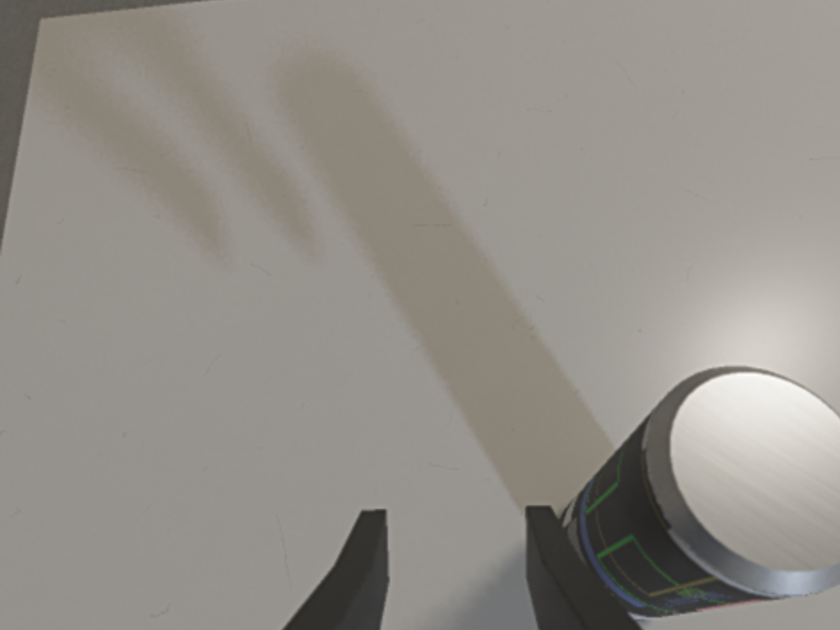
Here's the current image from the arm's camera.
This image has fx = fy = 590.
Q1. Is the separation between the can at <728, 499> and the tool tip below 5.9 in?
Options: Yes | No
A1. Yes

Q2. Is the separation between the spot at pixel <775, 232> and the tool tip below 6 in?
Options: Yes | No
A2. No

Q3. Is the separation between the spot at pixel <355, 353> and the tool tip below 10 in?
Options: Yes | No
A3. Yes

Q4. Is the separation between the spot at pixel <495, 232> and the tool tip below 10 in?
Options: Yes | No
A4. Yes

